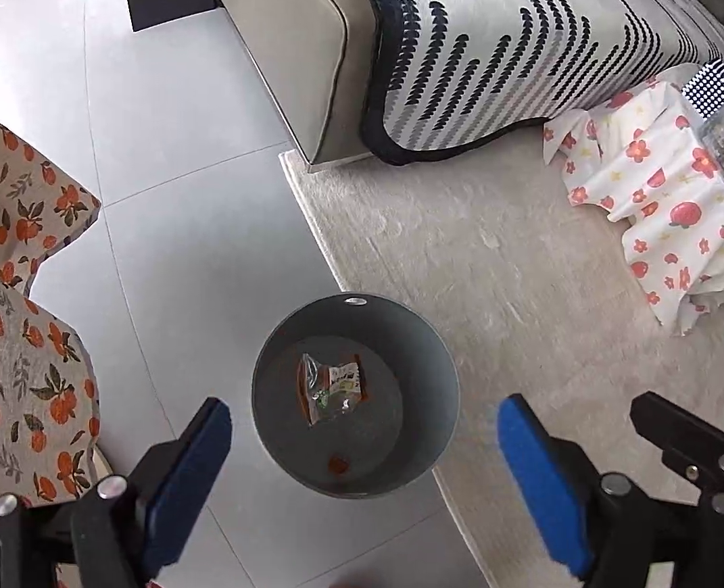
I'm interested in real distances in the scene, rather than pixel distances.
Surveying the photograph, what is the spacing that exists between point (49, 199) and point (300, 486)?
1.823ft

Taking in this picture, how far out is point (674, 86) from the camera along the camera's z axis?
63.1 cm

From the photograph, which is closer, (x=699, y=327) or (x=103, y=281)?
(x=103, y=281)

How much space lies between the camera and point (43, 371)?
279 mm

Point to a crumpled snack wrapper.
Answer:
[332,388]

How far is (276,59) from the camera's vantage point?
0.682m

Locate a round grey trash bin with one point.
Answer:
[432, 361]

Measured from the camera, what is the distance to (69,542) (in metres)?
0.060

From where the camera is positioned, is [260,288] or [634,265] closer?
[260,288]

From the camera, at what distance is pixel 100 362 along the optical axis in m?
0.612

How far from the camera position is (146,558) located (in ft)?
0.206

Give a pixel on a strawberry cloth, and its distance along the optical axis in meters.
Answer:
(686,209), 0.637 meters

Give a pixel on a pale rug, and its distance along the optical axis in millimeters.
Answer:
(463, 276), 801 millimeters

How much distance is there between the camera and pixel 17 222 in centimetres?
34.3

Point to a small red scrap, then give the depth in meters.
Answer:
(339,463), 0.620 meters

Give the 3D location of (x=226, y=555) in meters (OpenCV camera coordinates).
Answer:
(-0.221, 0.425, 0.553)

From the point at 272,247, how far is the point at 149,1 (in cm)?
83.6

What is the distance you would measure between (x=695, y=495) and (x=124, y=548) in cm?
127.2

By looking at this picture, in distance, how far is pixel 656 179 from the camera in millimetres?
665

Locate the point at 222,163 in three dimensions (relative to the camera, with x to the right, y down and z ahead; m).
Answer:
(-0.286, -0.267, 0.787)

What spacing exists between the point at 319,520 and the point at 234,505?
0.140 metres

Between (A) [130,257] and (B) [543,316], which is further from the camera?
(B) [543,316]

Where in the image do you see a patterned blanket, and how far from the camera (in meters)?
(497, 46), 0.545 meters
